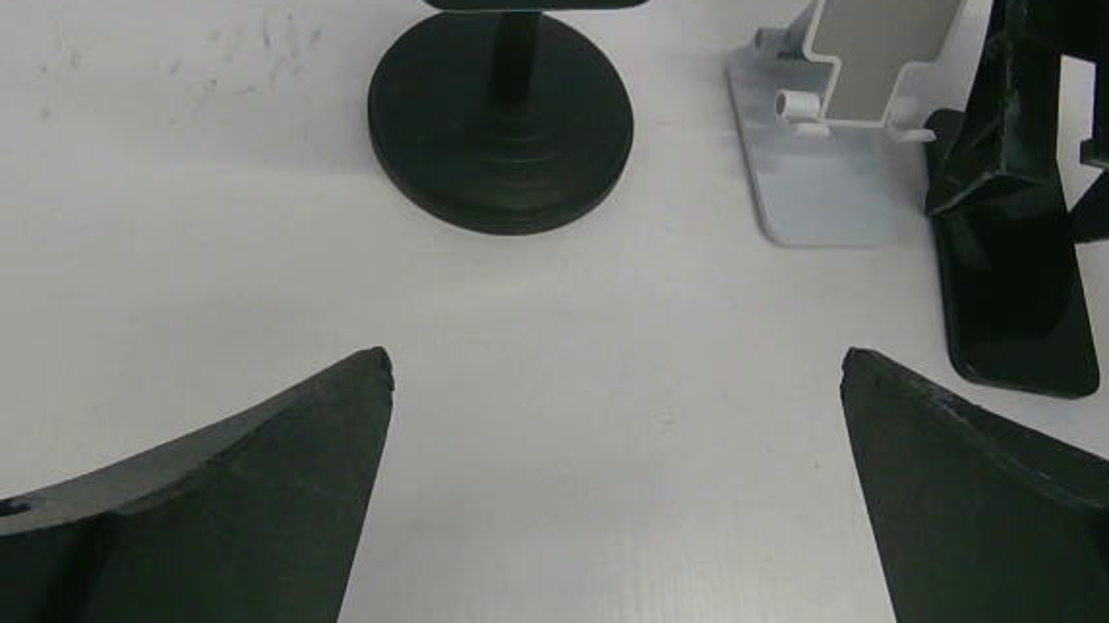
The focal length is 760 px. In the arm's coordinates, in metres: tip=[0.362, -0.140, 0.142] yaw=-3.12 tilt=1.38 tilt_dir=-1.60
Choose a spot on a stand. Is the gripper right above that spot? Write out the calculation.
Stand: at (500, 113)
Where the gripper would land: (535, 504)
Error right in the image ≈ -0.026 m
Error up in the image ≈ 0.149 m
Image right, in the arm's axes = (cos(yaw), sin(yaw)) = (cos(-3.12), sin(-3.12)) = (-1.000, -0.022)
Image up, in the arm's axes = (-sin(yaw), cos(yaw)) = (0.022, -1.000)
Move = error right * image right + error up * image up = -0.026 * (-1.000, -0.022) + 0.149 * (0.022, -1.000) = (0.029, -0.148) m
Target = tip + move = (0.362, -0.140) + (0.029, -0.148) = (0.391, -0.288) m
Distance to move = sqrt(0.029^2 + (-0.148)^2) = 0.151 m
Lined up (within 0.02 m)? 0.151 >= 0.02, so no
